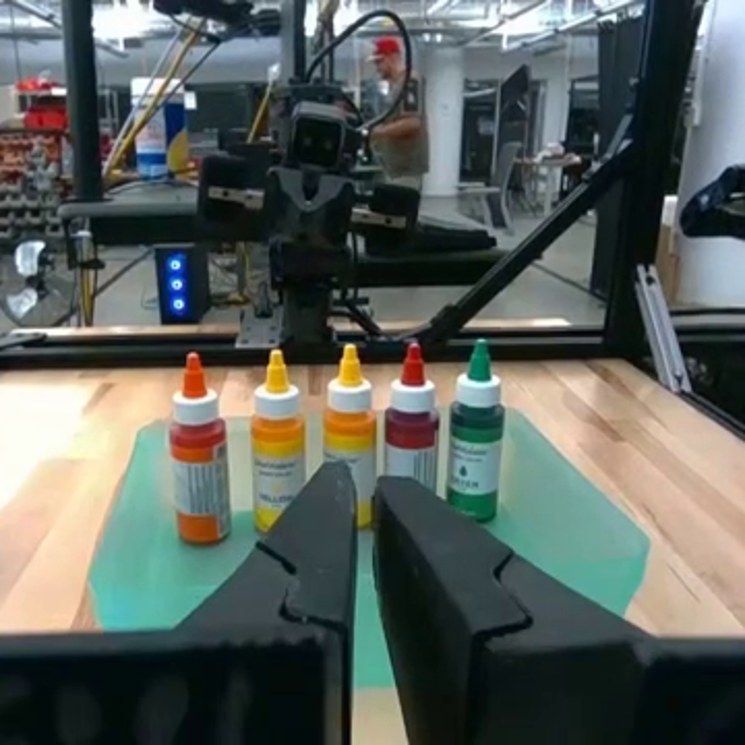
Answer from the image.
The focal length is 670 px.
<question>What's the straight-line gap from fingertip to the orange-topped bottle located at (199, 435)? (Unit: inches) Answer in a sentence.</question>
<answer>The gap from the gripper tips to the orange-topped bottle located at (199, 435) is around 12.6 inches.</answer>
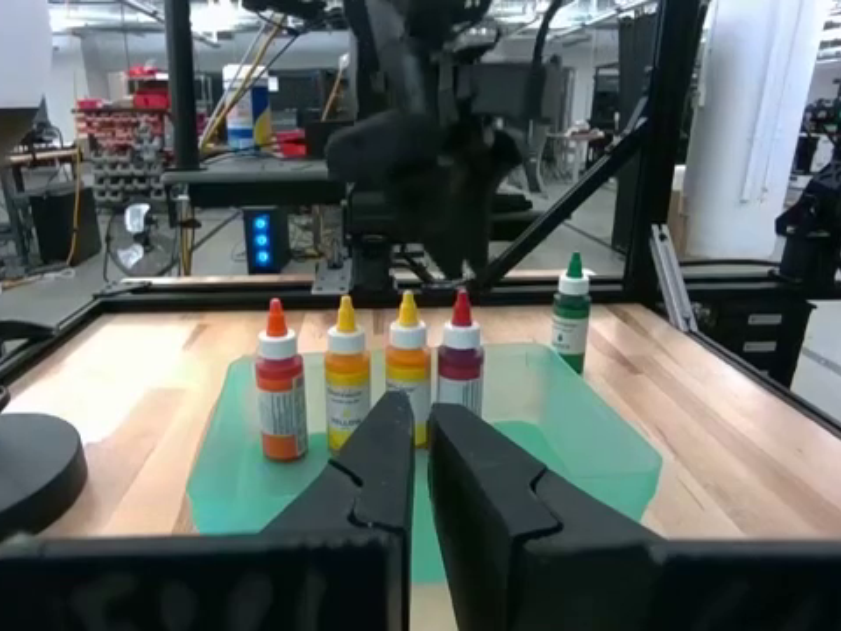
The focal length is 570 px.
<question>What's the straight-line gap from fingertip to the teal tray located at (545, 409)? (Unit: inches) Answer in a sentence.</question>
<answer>The gap from the gripper tips to the teal tray located at (545, 409) is around 15.7 inches.</answer>
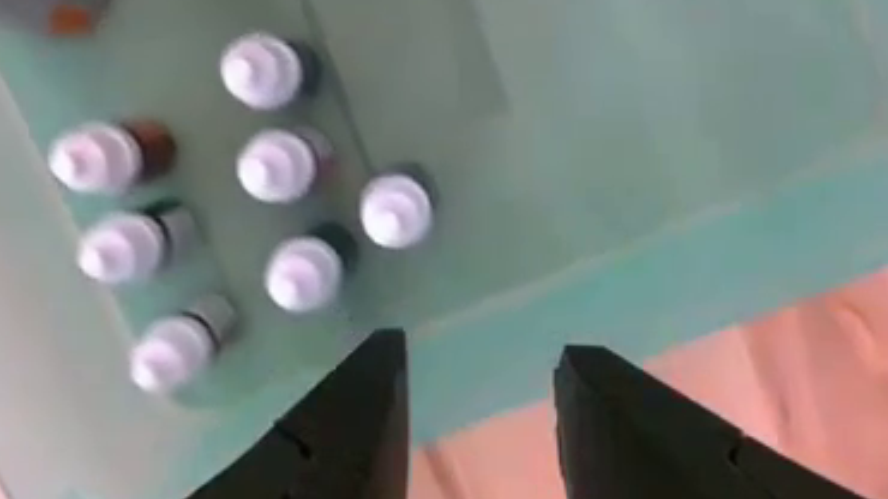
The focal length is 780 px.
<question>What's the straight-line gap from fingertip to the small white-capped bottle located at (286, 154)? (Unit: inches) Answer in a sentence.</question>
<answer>The gap from the gripper tips to the small white-capped bottle located at (286, 154) is around 4.0 inches.</answer>
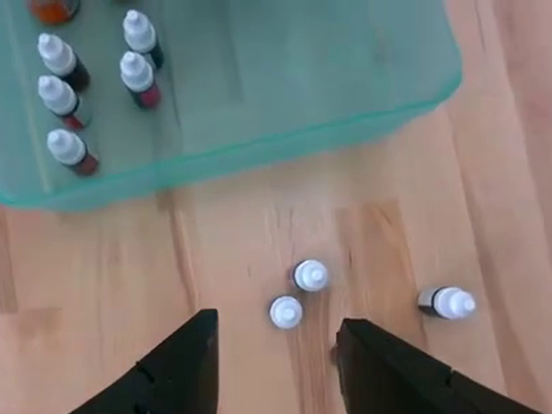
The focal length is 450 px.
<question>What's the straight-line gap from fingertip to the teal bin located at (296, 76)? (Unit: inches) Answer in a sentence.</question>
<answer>The gap from the gripper tips to the teal bin located at (296, 76) is around 9.1 inches.</answer>
